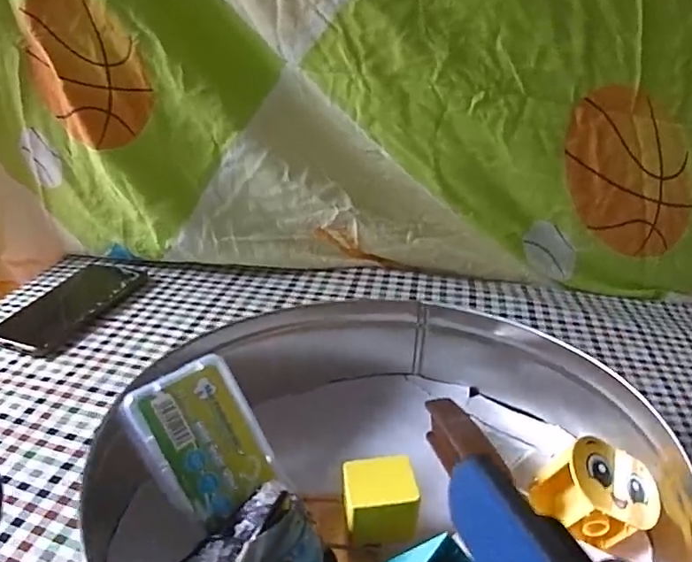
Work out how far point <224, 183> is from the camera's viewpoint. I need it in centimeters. 48.9 cm.
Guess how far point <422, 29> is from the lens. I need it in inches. 16.3 in.
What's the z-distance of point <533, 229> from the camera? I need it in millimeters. 497 mm.
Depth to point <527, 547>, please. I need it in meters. 0.083 m.
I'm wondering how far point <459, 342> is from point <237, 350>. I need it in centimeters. 13.6 cm.
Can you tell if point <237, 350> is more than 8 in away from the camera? Yes.
